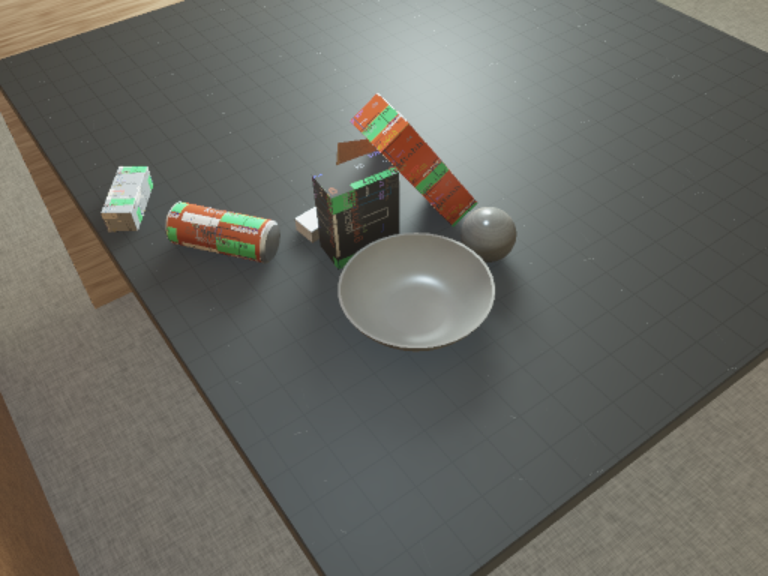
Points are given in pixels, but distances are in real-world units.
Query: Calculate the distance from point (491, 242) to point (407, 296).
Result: 0.12 metres
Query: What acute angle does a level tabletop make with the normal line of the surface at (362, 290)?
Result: 48°
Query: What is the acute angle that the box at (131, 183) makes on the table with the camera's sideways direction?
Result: 90°
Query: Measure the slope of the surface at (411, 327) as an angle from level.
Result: 0°
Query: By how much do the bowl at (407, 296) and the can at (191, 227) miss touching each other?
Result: 0.11 metres
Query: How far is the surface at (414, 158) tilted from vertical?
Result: 0°
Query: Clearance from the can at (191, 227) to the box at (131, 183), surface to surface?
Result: 0.06 metres
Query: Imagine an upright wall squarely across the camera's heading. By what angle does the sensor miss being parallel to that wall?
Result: 47°
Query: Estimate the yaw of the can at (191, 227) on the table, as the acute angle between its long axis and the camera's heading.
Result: 71°
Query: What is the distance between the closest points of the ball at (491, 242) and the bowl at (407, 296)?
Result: 0.01 metres
